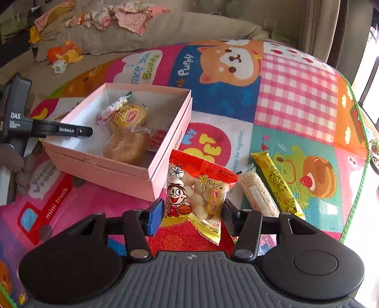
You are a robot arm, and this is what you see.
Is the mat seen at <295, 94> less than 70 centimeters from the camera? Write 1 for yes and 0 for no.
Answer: 1
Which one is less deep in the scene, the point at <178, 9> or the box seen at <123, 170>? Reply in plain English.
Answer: That would be the box seen at <123, 170>.
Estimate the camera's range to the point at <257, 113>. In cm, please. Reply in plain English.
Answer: Approximately 33.7 centimeters.
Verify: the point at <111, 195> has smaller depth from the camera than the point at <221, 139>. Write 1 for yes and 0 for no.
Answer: 1
